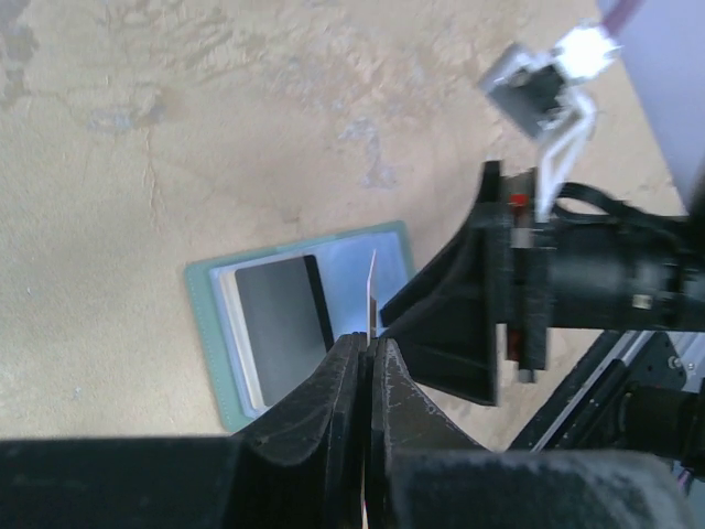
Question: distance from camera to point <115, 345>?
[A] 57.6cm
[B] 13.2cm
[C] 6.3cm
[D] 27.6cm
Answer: D

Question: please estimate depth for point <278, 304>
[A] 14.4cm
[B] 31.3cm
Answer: B

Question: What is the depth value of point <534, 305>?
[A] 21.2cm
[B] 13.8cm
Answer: A

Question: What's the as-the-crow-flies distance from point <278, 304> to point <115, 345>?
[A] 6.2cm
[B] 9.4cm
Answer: B

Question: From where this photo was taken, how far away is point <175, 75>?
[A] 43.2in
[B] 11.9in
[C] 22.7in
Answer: B

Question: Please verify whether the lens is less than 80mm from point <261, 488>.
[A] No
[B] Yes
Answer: B

